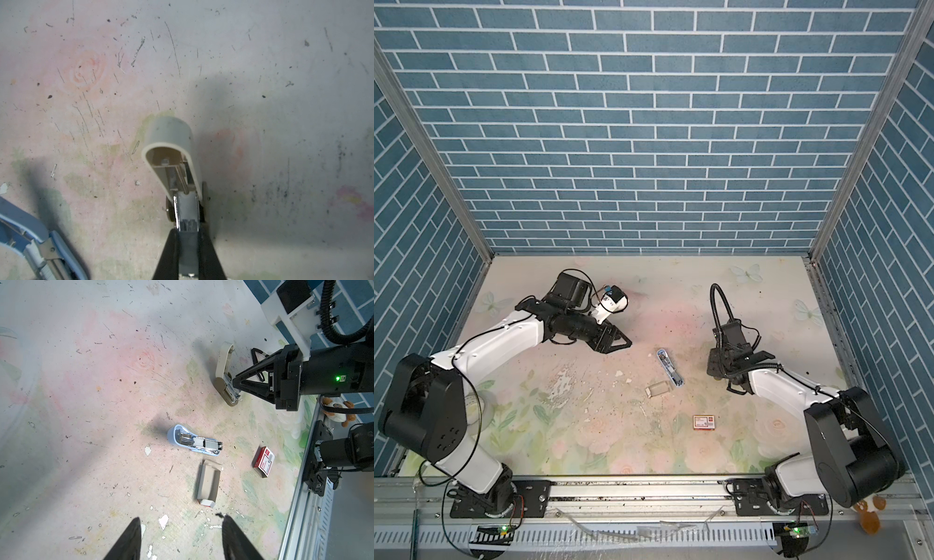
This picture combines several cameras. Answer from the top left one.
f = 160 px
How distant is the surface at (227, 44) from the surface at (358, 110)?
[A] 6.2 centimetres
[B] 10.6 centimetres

B

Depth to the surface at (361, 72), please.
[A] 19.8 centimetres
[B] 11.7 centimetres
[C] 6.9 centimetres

B

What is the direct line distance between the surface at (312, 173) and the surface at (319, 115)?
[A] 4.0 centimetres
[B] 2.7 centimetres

A

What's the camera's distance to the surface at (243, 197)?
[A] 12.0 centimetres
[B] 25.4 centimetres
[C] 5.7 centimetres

A

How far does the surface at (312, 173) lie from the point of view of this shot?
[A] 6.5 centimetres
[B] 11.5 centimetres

B

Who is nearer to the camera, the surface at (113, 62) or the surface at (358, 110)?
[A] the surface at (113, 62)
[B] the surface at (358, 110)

B

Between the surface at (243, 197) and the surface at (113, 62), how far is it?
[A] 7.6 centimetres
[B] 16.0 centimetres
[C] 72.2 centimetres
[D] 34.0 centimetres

B

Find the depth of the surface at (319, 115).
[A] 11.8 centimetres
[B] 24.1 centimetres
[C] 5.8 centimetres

A

